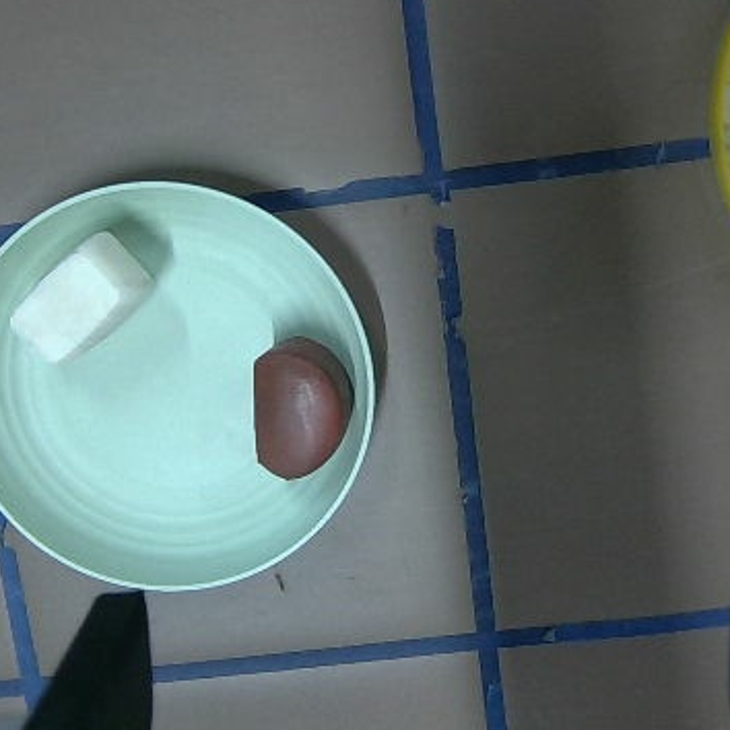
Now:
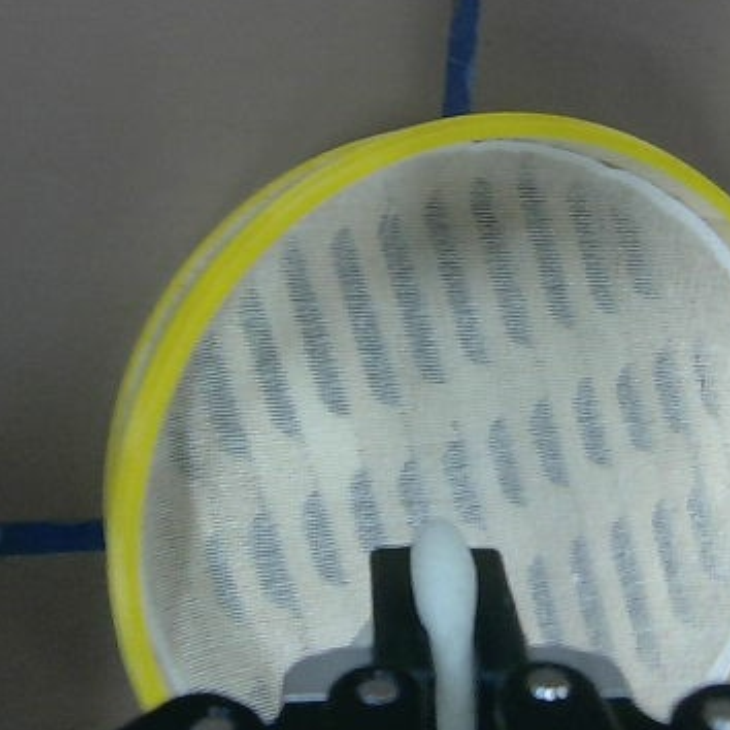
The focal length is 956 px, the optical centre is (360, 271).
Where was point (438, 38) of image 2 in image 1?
out of view
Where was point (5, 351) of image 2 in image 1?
[651, 29]
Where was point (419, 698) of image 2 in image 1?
on the gripper
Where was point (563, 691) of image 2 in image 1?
on the gripper
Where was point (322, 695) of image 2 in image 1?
on the gripper
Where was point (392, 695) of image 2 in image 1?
on the gripper
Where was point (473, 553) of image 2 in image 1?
on the gripper
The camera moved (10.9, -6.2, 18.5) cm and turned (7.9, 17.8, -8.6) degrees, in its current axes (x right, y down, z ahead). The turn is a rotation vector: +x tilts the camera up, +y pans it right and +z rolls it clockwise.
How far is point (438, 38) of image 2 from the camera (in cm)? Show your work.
Match in image 1: out of view, so can't triangulate
Estimated depth ~ 31.8 cm
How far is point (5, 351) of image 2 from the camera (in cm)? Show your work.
Match in image 1: (651, 29)
Lens distortion: small
With the camera's turn undone = (651, 29) rotated by (-7.9, -17.8, 8.6) degrees = (364, 195)
Shift in x = 364 - 5 = 359 px
Pixels from centre = 364 - 360 = 4 px
Depth = (focal length * move right - pixels from centre * move ahead) / shift = (956 * 10.9 - 4 * 18.5) / 359 = (10420.4 - 74) / 359 = 10346.4 / 359 = 28.8 cm
